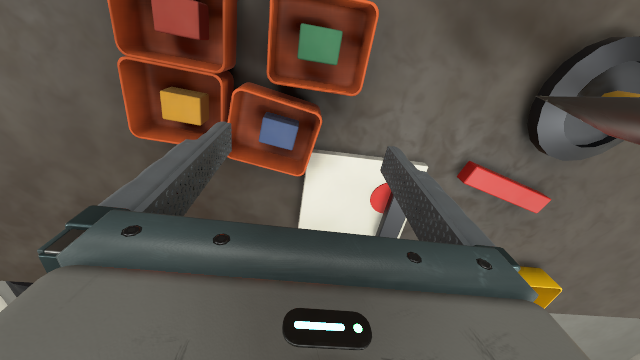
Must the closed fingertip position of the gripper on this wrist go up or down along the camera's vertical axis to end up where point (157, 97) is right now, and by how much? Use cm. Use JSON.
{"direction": "up", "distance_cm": 6.6}

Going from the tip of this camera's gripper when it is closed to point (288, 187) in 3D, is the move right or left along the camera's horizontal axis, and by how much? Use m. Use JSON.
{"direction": "left", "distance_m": 0.036}

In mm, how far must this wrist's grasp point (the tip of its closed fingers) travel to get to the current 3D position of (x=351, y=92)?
84

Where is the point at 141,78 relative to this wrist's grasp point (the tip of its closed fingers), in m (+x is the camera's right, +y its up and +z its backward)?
(-0.177, 0.078, -0.048)

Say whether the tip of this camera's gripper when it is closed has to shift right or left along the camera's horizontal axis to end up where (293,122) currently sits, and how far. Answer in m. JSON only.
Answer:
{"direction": "left", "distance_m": 0.022}

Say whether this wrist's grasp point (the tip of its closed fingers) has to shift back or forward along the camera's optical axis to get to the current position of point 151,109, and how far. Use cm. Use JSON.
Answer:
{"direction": "forward", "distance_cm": 7.2}

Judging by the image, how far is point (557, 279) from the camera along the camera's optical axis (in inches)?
18.60

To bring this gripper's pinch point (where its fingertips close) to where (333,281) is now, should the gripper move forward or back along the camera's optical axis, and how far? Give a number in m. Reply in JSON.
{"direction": "back", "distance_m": 0.141}

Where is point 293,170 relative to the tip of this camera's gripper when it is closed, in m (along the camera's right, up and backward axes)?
(-0.023, -0.016, -0.085)

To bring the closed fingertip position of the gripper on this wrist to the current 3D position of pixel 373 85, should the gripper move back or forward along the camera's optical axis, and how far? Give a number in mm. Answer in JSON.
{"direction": "forward", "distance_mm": 75}

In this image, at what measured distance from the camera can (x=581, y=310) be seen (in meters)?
0.529

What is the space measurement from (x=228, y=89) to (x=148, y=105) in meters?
0.099

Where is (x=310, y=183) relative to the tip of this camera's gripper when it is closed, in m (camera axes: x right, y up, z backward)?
(-0.004, -0.032, -0.121)

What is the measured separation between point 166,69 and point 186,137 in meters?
0.073

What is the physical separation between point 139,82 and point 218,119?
0.081 m

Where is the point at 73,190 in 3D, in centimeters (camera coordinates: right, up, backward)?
(-33.3, -1.4, -33.1)

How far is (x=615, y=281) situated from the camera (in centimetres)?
48.4

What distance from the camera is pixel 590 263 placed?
453mm

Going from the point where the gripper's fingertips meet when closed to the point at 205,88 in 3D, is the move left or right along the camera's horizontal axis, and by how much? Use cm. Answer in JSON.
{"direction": "left", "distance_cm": 11.9}

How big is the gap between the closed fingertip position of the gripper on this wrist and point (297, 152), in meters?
0.111
